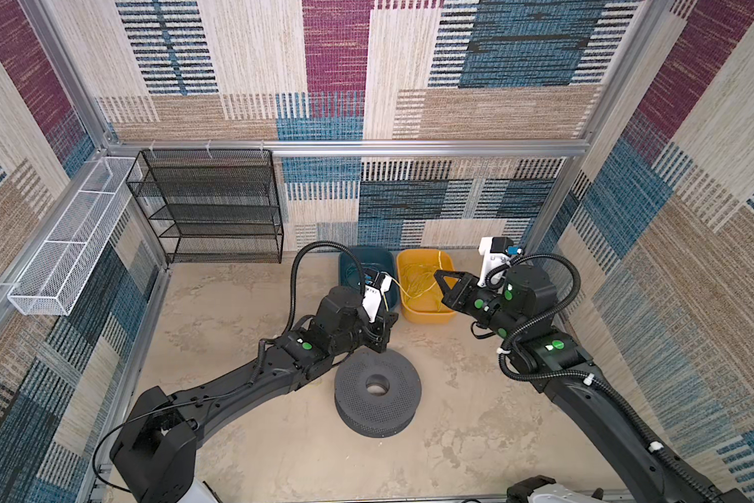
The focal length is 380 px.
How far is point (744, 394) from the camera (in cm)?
62.0
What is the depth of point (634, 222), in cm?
84.3
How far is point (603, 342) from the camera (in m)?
0.946
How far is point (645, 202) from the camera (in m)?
0.812
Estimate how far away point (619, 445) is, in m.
0.452
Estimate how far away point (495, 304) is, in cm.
62.8
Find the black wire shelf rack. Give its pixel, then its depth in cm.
(200, 205), 112.2 cm
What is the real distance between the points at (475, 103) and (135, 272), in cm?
101.9
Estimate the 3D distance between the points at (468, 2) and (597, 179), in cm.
53.1
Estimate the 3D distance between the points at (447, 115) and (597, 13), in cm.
33.4
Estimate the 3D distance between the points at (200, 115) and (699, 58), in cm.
100.9
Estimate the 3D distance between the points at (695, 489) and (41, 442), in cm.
100.3
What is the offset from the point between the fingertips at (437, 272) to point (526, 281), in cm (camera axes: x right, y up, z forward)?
7.3, -2.4, -19.9
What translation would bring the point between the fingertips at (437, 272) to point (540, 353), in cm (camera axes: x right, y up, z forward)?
8.3, -12.3, -21.8
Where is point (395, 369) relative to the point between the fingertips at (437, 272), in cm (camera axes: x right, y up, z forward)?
-5.5, -22.2, 15.2
